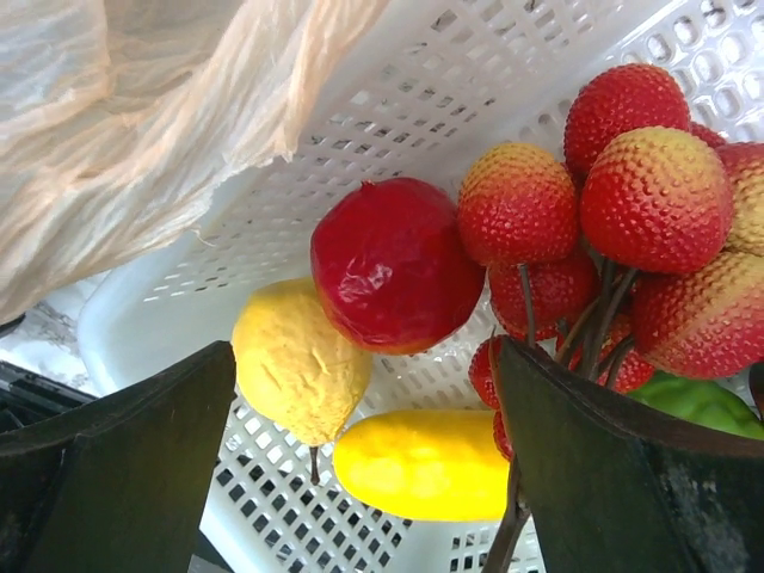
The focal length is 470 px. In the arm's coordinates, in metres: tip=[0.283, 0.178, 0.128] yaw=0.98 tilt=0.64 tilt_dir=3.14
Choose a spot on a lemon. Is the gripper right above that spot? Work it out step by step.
Lemon: at (303, 375)
Going straight down, the gripper lands at: (405, 310)
Gap right in the picture ≈ -0.054 m
Gap up in the picture ≈ -0.043 m
Picture right, in the arm's axes = (cos(yaw), sin(yaw)) = (cos(0.98), sin(0.98)) = (0.557, 0.830)
Picture up, in the arm's axes = (-sin(yaw), cos(yaw)) = (-0.830, 0.557)
Move = gap right · picture right + gap up · picture up = -0.054 · (0.557, 0.830) + (-0.043) · (-0.830, 0.557) = (0.006, -0.069) m
Target = tip + move = (0.283, 0.178) + (0.006, -0.069) = (0.289, 0.109) m
Distance to move = √(0.006² + (-0.069)²) = 0.069 m
Lined up (within 0.02 m)? 0.069 ≥ 0.02, so no
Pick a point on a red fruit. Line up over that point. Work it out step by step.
Red fruit: at (399, 283)
Going straight down, the gripper lands at: (405, 310)
Gap right in the picture ≈ -0.003 m
Gap up in the picture ≈ 0.010 m
Picture right, in the arm's axes = (cos(yaw), sin(yaw)) = (cos(0.98), sin(0.98)) = (0.557, 0.830)
Picture up, in the arm's axes = (-sin(yaw), cos(yaw)) = (-0.830, 0.557)
Move = gap right · picture right + gap up · picture up = -0.003 · (0.557, 0.830) + 0.010 · (-0.830, 0.557) = (-0.010, 0.003) m
Target = tip + move = (0.283, 0.178) + (-0.010, 0.003) = (0.273, 0.181) m
Distance to move = √((-0.010)² + 0.003²) = 0.010 m
Lined up to begin with (within 0.02 m)? 0.010 < 0.02, so yes
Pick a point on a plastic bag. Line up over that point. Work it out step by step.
Plastic bag: at (139, 102)
Going straight down, the gripper lands at: (405, 310)
Gap right in the picture ≈ -0.019 m
Gap up in the picture ≈ 0.073 m
Picture right, in the arm's axes = (cos(yaw), sin(yaw)) = (cos(0.98), sin(0.98)) = (0.557, 0.830)
Picture up, in the arm's axes = (-sin(yaw), cos(yaw)) = (-0.830, 0.557)
Move = gap right · picture right + gap up · picture up = -0.019 · (0.557, 0.830) + 0.073 · (-0.830, 0.557) = (-0.071, 0.025) m
Target = tip + move = (0.283, 0.178) + (-0.071, 0.025) = (0.212, 0.203) m
Distance to move = √((-0.071)² + 0.025²) = 0.075 m
Lined up to begin with (within 0.02 m)? 0.075 ≥ 0.02, so no
